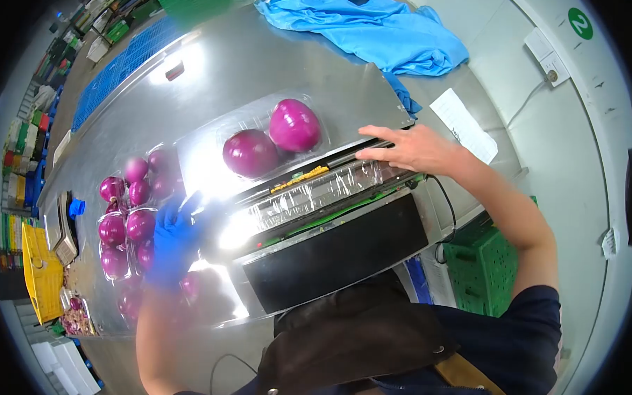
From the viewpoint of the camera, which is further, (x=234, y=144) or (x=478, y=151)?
(x=478, y=151)

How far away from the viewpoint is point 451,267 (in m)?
0.71

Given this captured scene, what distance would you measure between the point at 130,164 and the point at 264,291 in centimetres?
53.3

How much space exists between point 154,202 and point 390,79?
0.76 meters

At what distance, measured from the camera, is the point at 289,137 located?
0.31 metres

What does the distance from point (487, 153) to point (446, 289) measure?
597mm

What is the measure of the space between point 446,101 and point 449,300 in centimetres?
82.8

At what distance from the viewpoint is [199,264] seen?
1.653 ft

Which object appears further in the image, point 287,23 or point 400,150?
point 287,23

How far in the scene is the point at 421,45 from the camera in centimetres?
52.9

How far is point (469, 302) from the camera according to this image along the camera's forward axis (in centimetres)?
61.4

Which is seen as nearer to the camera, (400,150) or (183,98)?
(400,150)

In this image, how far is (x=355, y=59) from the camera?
1.980 ft

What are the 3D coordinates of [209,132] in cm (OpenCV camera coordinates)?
(-21.8, -13.4, 39.2)

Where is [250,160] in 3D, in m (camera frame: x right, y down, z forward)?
(-0.098, -0.054, 0.309)

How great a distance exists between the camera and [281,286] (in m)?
0.42

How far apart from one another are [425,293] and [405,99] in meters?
1.02

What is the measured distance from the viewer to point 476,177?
267 millimetres

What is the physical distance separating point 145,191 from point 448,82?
3.510 feet

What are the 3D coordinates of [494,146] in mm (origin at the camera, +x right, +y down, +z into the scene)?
(613, -175, 535)

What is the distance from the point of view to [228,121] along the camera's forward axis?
15.42 inches
